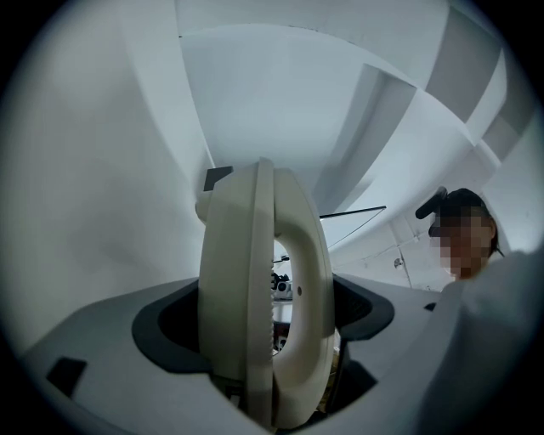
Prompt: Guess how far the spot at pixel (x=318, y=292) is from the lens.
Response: 7.3 cm.

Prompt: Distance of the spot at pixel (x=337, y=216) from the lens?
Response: 68.0 cm.

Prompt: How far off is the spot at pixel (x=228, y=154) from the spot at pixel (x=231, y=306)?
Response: 62.3 cm.

